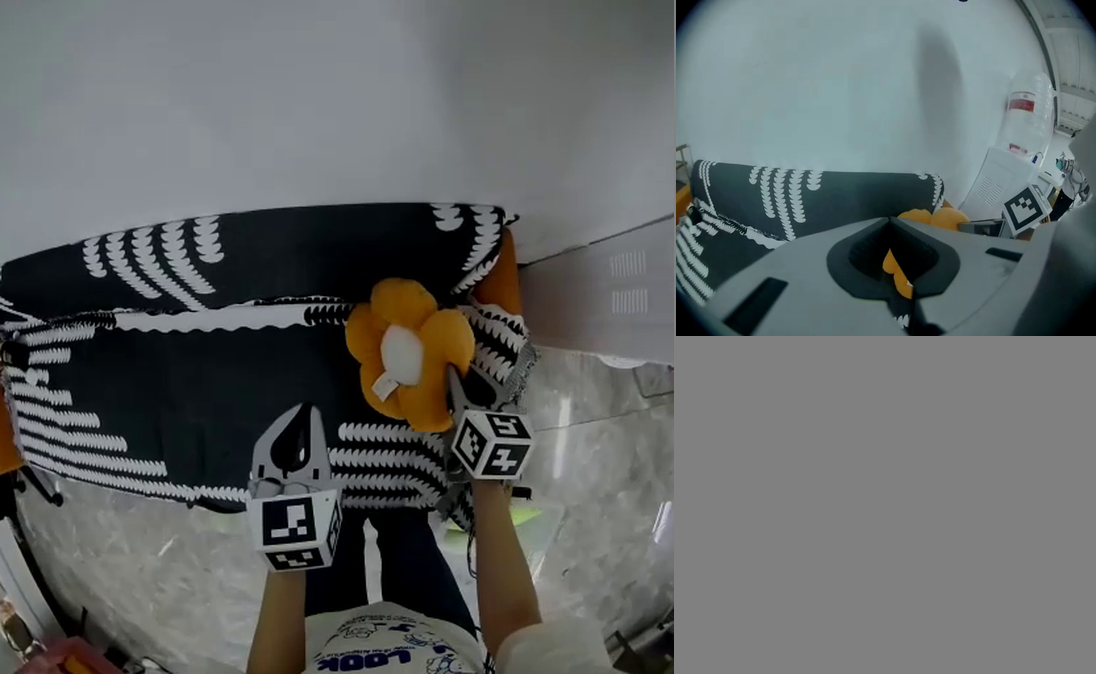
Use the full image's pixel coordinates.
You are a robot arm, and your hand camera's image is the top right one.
**Question:** Pixel column 865, row 140 is how far from the camera?
A) 0.345 metres
B) 0.502 metres
**Answer:** A) 0.345 metres

**Question:** Would you say pixel column 893, row 114 or pixel column 974, row 185 is farther from the camera?
A) pixel column 974, row 185
B) pixel column 893, row 114
**Answer:** A) pixel column 974, row 185

**Question:** Which object, pixel column 884, row 130 or pixel column 985, row 180, has more distance to the camera?
A) pixel column 985, row 180
B) pixel column 884, row 130
**Answer:** A) pixel column 985, row 180

